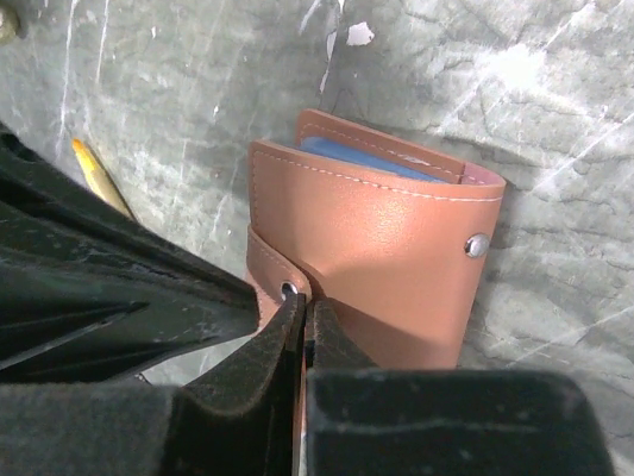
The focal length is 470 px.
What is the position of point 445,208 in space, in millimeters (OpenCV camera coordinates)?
(31, -7, 113)

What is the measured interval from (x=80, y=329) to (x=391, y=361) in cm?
8.7

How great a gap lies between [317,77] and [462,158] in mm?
54

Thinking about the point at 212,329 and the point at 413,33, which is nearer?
the point at 413,33

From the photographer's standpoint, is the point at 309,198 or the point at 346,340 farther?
the point at 309,198

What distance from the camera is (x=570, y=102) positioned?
0.103 meters

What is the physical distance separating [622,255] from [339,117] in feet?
0.282

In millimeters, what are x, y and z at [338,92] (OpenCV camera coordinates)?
(7, -44, 144)

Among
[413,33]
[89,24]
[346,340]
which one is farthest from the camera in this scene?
[89,24]

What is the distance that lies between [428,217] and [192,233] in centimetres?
13.9

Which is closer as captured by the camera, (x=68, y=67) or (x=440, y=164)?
(x=440, y=164)

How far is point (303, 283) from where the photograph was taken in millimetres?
145

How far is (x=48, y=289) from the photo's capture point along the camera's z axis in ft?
0.391

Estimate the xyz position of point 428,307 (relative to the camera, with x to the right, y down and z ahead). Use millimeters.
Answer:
(30, 19, 125)

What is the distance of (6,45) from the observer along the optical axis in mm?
304

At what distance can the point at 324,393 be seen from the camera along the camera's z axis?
1.30 inches

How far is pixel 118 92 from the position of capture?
0.751ft

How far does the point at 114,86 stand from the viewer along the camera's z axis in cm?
23.0

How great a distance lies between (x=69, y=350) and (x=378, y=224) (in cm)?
9.3

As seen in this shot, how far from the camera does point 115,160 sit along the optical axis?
0.252 metres

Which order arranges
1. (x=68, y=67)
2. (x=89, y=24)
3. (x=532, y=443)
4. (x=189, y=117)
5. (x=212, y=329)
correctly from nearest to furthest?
(x=532, y=443), (x=212, y=329), (x=189, y=117), (x=89, y=24), (x=68, y=67)

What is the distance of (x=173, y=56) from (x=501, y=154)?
140mm

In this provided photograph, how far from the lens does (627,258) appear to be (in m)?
0.104
